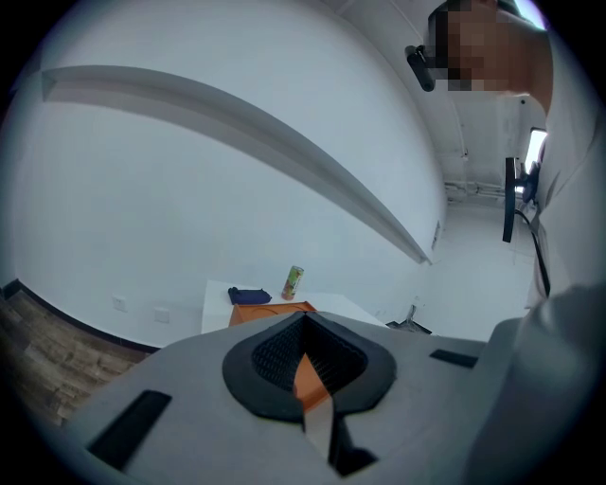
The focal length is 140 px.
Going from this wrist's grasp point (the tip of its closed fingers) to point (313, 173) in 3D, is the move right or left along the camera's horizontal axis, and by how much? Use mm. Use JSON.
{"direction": "right", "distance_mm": 52}

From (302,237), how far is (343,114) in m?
0.79

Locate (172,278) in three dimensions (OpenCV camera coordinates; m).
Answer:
(-0.666, 0.189, 0.563)

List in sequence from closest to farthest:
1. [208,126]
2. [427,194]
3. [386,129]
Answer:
[208,126] < [386,129] < [427,194]

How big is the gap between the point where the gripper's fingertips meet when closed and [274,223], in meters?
0.70

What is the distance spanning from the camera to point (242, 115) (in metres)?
0.51

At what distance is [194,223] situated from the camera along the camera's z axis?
0.58m

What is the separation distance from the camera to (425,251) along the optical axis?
75.30 inches

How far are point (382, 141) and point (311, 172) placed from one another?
62.6 centimetres

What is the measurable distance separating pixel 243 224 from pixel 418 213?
1.84m

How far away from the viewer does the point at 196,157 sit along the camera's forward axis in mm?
508

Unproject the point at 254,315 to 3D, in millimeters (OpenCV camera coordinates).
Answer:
(-122, 181, 316)

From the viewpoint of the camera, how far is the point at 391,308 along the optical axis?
6.704ft

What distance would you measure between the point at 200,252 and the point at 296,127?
75.1cm

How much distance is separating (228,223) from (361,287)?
132.1cm

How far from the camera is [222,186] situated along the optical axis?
1.982 ft

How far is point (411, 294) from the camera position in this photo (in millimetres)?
2517

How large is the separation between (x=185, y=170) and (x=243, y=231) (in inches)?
16.25

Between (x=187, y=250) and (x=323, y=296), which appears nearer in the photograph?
(x=187, y=250)

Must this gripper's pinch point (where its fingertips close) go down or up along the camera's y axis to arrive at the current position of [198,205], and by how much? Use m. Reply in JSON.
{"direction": "up", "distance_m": 0.225}

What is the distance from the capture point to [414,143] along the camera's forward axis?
1140 millimetres

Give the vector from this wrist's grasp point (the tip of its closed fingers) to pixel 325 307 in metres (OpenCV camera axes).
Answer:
(0.095, 0.267, 0.548)

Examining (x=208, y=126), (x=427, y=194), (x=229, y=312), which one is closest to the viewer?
(x=229, y=312)

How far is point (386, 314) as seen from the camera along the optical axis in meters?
2.00

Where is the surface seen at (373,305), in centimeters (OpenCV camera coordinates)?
(89.2, 81.9, 164.2)

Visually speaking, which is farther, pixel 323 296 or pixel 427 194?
pixel 427 194

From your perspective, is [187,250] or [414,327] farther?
[414,327]
